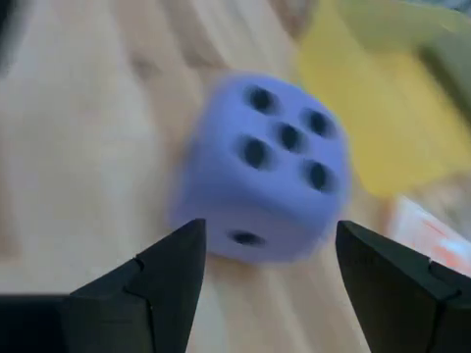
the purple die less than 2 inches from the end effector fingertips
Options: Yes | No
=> Yes
